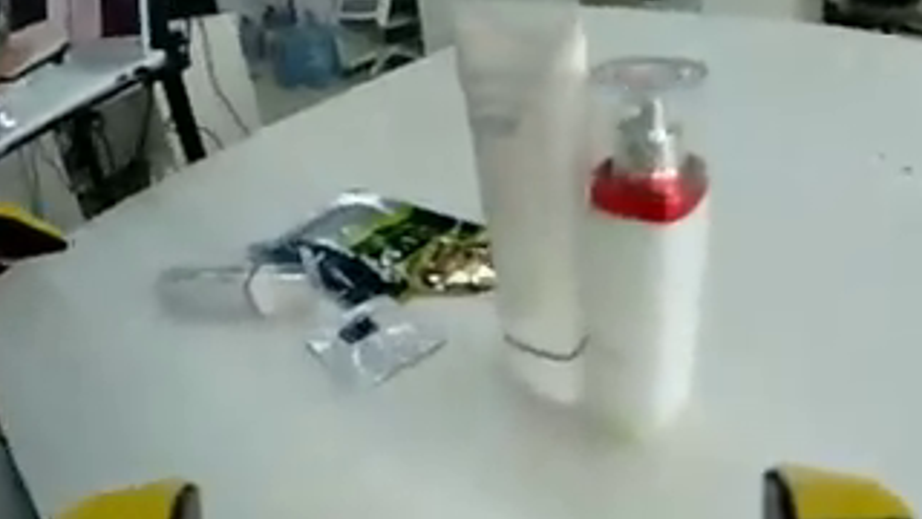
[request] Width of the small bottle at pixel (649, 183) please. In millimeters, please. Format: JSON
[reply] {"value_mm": 45}
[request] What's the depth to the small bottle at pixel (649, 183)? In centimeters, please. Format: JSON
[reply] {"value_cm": 20.1}
